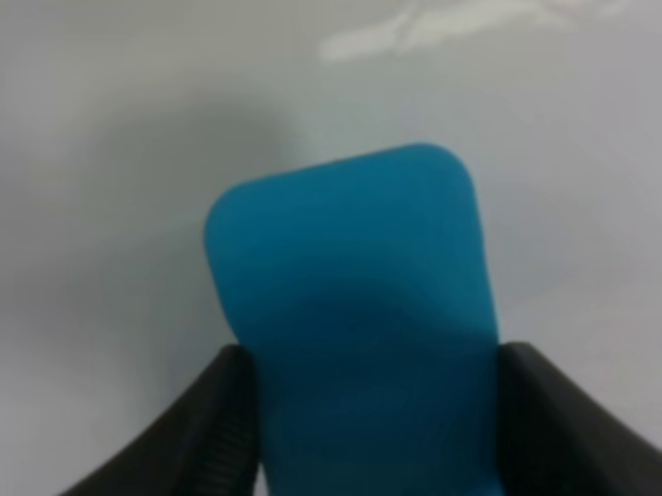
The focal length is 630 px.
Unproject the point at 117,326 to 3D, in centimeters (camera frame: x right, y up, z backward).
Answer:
(-5.6, -2.2, -16.7)

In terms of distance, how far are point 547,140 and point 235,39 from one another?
83 millimetres

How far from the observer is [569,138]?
0.515 ft

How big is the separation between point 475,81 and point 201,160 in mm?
73

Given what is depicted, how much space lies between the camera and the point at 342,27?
0.16m

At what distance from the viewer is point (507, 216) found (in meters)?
0.16

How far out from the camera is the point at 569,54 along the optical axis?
156 mm

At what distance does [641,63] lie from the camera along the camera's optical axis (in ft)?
0.51

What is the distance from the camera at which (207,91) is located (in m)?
0.16

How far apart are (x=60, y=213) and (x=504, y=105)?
0.389 ft

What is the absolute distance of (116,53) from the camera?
165 millimetres

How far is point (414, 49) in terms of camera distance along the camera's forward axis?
159mm

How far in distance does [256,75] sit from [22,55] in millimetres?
63

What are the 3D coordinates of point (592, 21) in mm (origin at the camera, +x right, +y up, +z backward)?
(64, 55, -156)

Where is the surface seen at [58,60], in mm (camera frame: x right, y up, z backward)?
(-71, 48, -166)

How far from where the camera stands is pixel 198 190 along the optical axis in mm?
164

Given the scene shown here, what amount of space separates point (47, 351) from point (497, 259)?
0.399 feet

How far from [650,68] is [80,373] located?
164 mm
